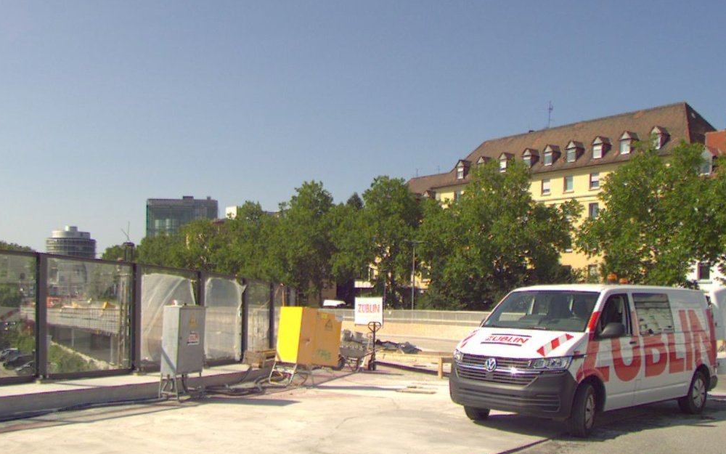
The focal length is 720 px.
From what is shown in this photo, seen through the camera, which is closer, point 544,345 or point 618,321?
point 544,345

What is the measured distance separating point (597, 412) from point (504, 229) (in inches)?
2408

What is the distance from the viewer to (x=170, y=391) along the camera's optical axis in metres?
10.6

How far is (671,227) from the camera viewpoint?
5943 cm

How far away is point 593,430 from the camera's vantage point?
30.6 ft

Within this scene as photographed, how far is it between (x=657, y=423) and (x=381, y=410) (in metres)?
3.89

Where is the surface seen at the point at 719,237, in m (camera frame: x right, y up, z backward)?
(28.49, -1.05, -61.36)

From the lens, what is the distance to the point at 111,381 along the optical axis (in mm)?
10529

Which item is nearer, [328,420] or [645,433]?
[645,433]

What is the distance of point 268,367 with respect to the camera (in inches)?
587

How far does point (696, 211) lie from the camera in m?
57.3

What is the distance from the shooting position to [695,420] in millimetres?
10010

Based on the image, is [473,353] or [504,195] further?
[504,195]

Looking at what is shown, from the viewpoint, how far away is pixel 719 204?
56071mm

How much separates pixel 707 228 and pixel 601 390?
5301 cm

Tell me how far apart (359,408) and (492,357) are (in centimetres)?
238

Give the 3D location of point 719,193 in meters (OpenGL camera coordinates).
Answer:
(24.97, 2.09, -54.13)

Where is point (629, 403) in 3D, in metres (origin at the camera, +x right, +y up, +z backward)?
(3.62, -2.34, -10.13)

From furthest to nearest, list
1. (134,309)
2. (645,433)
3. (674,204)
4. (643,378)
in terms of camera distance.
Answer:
(674,204) → (134,309) → (643,378) → (645,433)

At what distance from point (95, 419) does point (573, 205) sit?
6924cm

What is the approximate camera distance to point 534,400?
29.9ft

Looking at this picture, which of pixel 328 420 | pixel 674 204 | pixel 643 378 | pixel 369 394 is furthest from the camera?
pixel 674 204

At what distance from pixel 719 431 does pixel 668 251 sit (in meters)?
53.8
